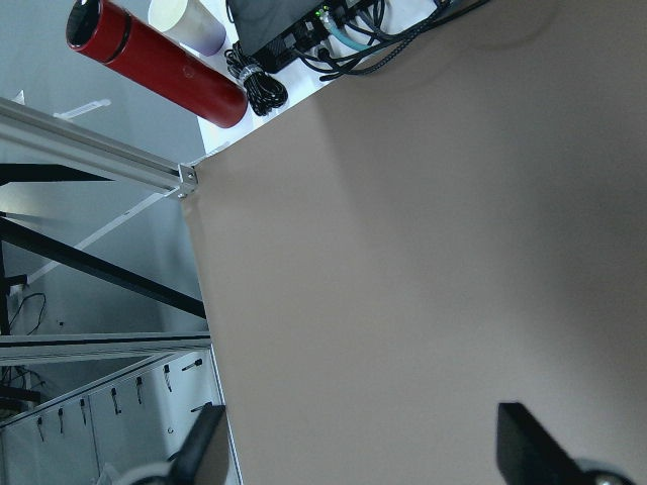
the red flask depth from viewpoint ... 0.525 m
